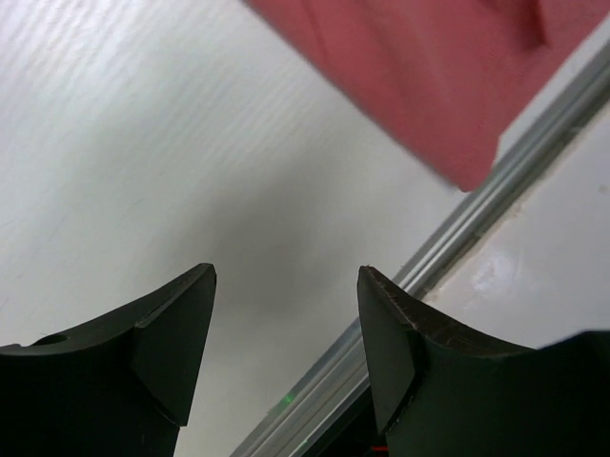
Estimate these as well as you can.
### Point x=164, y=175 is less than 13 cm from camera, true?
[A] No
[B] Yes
[A] No

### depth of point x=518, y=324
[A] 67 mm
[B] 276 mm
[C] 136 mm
[B] 276 mm

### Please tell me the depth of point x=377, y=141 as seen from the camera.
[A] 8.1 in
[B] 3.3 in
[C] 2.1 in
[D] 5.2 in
[A] 8.1 in

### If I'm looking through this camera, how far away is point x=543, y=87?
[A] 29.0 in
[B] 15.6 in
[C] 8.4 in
[C] 8.4 in

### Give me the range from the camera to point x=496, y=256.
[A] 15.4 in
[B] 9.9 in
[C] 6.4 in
[B] 9.9 in

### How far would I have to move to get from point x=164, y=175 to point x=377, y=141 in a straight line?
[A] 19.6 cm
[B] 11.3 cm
[B] 11.3 cm

